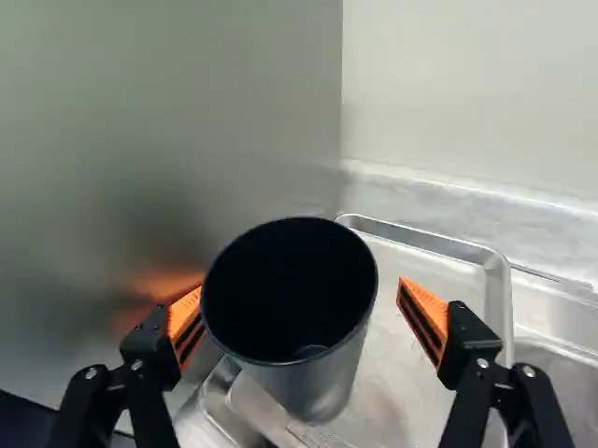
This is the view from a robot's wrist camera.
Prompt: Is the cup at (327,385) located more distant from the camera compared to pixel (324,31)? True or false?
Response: false

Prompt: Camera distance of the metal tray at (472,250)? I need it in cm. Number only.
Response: 30.5

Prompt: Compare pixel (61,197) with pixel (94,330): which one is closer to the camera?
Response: pixel (61,197)

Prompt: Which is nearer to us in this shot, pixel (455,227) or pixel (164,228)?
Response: pixel (164,228)

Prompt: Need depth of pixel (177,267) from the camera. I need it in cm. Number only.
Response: 14.6

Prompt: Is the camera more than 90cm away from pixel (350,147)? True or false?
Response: false

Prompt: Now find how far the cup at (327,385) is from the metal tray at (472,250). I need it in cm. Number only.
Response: 29.7

